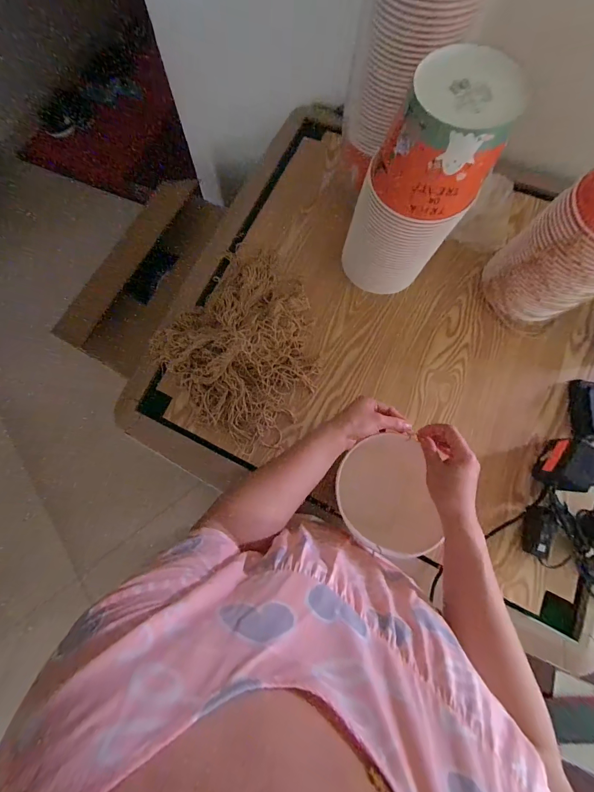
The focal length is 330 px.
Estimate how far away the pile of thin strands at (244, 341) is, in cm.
64.5
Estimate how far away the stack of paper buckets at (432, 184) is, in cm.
54.3
